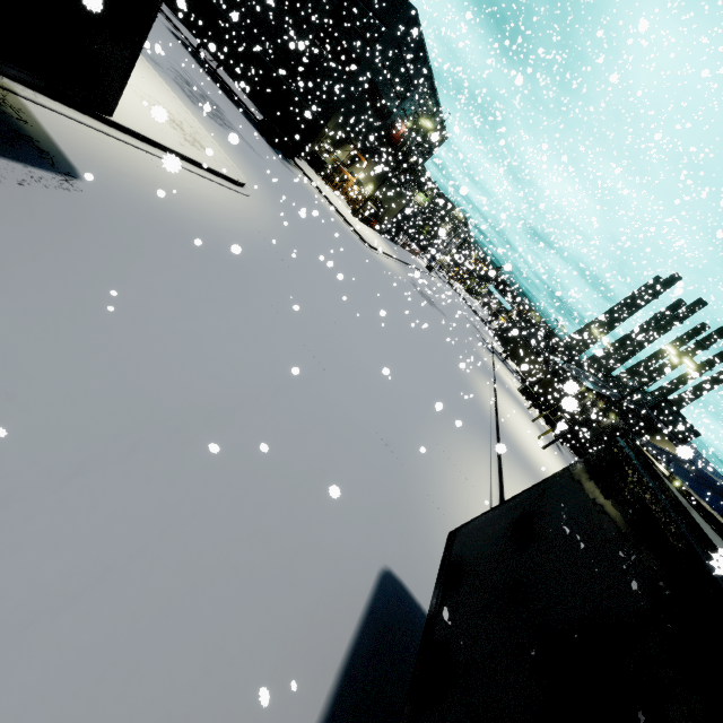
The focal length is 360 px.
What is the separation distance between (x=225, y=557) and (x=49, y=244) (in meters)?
5.31

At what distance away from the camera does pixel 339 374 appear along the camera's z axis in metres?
9.92

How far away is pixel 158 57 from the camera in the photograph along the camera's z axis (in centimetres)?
1978

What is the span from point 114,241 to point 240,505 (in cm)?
540

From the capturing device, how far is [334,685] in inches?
167

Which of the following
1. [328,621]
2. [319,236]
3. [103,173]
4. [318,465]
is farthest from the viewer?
[319,236]

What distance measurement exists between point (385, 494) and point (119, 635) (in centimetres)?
527

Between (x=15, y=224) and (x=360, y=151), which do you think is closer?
(x=15, y=224)

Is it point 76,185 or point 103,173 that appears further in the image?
point 103,173

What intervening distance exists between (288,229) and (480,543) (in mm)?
14598

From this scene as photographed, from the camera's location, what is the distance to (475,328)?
188 feet

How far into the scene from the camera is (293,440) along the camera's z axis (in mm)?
6648

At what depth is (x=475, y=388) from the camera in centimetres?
2334

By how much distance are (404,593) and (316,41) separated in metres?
43.0

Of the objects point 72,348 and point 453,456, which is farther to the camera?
point 453,456

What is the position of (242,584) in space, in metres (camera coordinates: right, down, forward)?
(-1.40, 2.61, 4.23)

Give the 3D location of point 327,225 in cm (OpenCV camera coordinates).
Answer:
(-221, -873, 2319)

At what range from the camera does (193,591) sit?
3.82 metres

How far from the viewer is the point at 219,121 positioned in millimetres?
20281

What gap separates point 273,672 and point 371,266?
2355 cm

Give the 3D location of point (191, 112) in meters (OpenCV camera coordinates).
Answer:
(-8.01, -11.74, 17.03)

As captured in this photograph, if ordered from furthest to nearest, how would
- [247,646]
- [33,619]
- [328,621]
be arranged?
[328,621], [247,646], [33,619]

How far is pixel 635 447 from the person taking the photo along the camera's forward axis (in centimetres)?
418
